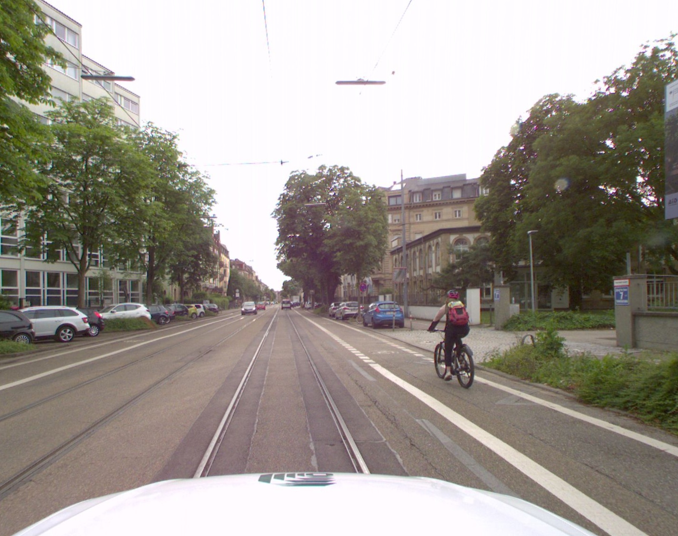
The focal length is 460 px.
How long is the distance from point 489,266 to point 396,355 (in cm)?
2576

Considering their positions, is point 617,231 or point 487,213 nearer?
point 617,231

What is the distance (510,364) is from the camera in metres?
10.7

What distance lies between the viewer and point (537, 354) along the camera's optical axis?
10.5 meters

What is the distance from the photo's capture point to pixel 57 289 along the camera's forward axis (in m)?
35.0

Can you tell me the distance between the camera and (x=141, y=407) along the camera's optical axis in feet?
20.4

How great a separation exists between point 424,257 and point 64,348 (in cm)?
4121

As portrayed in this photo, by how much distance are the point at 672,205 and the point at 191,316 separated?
3933cm

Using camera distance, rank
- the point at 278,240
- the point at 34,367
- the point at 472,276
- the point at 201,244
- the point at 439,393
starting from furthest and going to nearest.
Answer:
1. the point at 278,240
2. the point at 201,244
3. the point at 472,276
4. the point at 34,367
5. the point at 439,393

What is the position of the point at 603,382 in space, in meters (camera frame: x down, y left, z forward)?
(1.77, -4.05, 7.51)

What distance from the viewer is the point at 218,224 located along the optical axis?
39723 mm

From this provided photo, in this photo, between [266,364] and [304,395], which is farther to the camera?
[266,364]

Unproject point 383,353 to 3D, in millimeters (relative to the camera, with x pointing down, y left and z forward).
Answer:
(2484, -1245, 13467)

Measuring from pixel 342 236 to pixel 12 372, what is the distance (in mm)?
25744

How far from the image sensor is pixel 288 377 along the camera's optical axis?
347 inches

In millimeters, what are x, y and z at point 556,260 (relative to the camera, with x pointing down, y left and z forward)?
(-340, -13113, 29822)

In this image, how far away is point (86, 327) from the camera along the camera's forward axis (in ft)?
60.5

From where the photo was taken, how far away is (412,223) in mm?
74228

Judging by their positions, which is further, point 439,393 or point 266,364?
point 266,364

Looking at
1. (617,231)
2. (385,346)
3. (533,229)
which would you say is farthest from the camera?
(533,229)

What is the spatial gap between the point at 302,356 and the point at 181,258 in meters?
32.1

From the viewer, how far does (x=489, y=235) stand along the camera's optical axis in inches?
1741

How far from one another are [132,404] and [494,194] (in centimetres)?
3394
